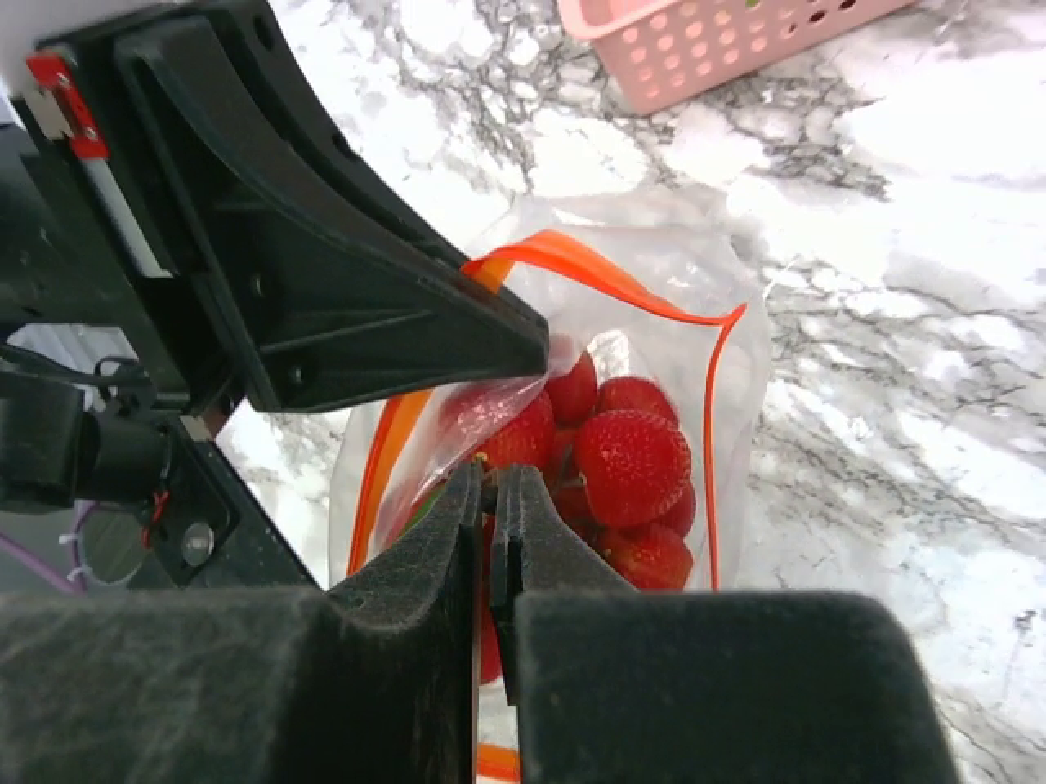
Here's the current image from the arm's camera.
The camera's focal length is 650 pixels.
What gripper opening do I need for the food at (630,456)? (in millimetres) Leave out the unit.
34

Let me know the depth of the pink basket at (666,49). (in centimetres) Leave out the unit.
33.0

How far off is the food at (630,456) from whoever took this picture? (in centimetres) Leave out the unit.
18.7

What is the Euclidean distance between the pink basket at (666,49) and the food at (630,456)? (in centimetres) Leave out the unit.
24.7

